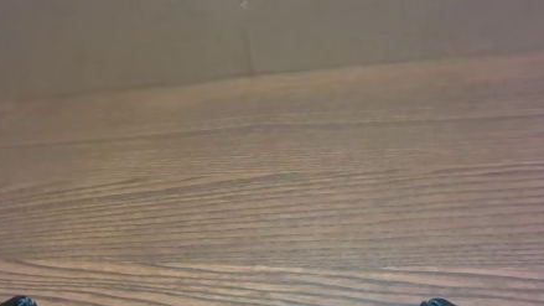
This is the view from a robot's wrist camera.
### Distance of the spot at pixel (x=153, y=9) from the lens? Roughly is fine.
The depth is 582mm.

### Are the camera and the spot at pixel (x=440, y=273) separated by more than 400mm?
No

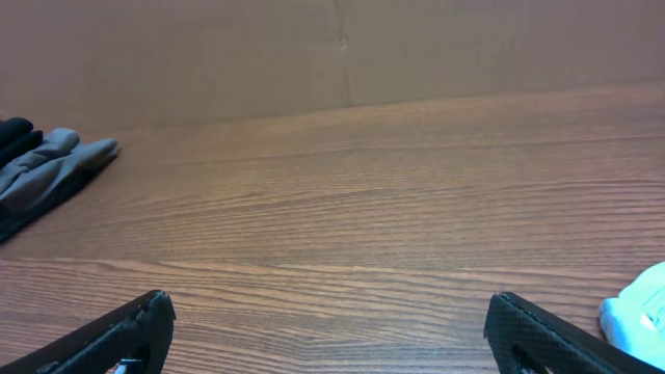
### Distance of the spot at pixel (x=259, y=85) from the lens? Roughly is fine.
The depth is 632mm.

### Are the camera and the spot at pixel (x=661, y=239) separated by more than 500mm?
No

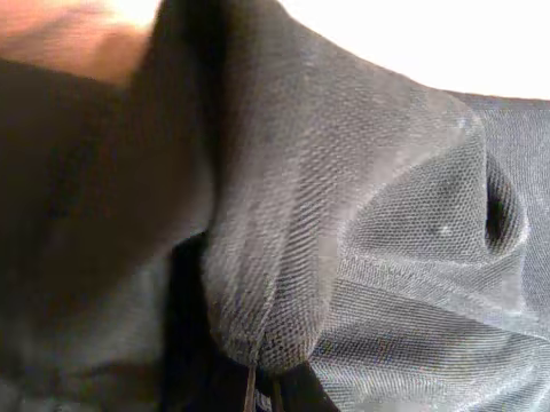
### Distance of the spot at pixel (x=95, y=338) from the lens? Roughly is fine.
The depth is 93mm.

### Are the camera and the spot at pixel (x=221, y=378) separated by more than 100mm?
No

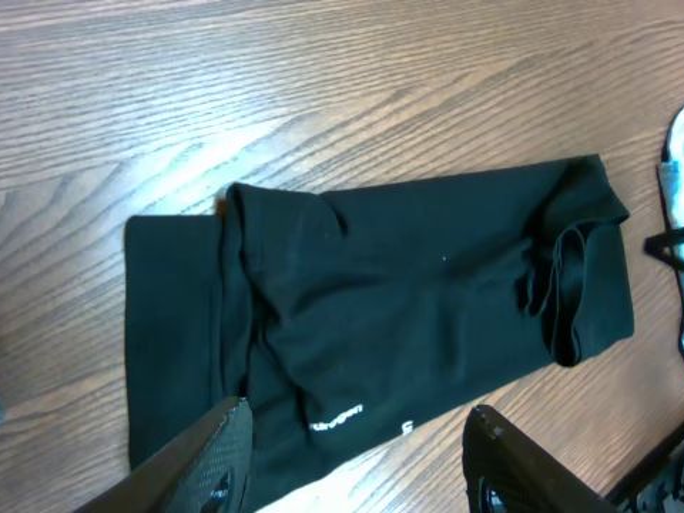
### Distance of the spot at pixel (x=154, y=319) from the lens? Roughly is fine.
The depth is 315mm.

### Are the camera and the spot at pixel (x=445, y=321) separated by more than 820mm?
No

